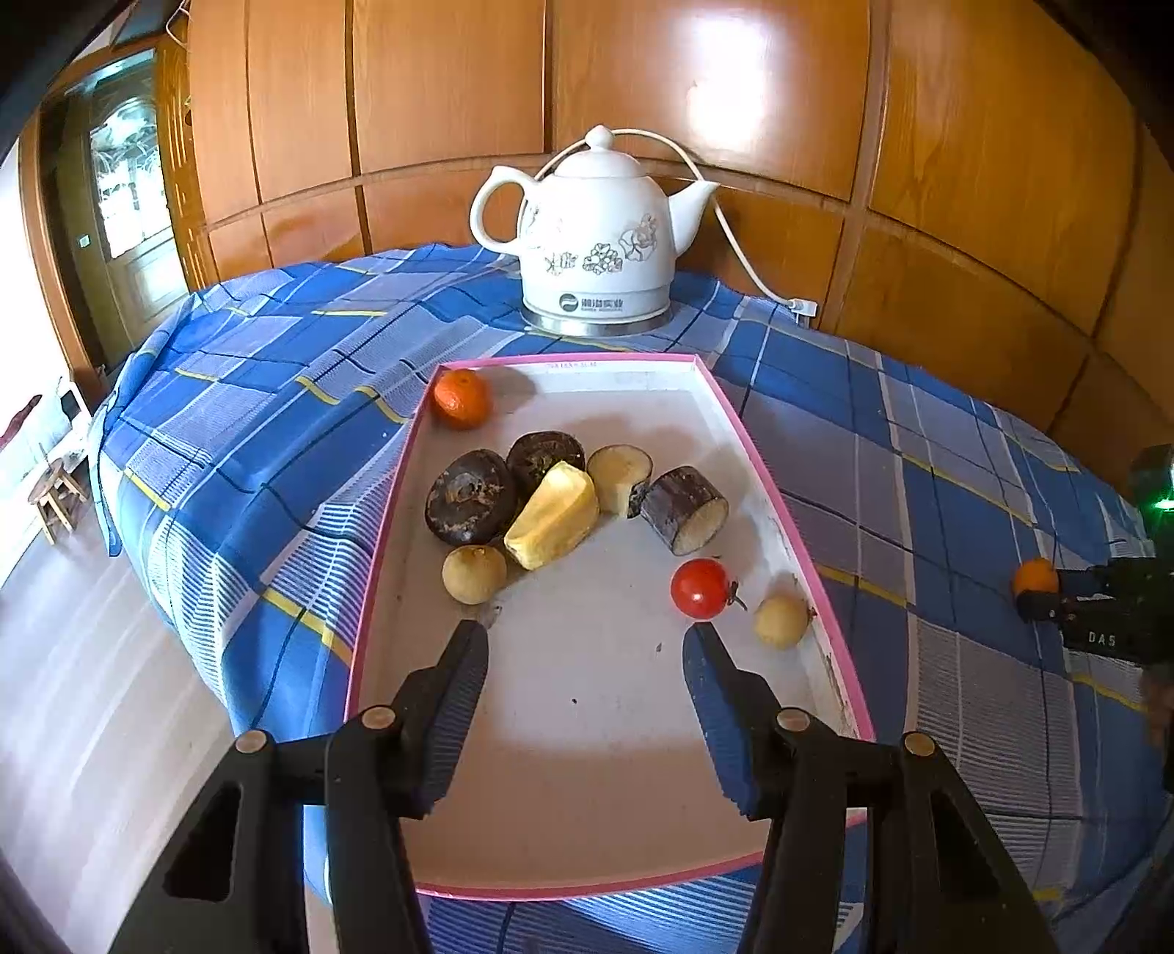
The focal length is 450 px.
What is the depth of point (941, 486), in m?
0.276
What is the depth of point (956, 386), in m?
0.416
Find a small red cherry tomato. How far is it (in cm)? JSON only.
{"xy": [703, 591], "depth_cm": 18.0}
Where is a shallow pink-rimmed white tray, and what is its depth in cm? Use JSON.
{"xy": [585, 783], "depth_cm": 14.4}
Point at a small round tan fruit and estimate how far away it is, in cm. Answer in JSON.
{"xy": [475, 571], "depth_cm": 18.5}
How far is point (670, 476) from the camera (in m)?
0.206
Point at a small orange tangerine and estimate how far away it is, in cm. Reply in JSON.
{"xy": [462, 398], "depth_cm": 26.5}
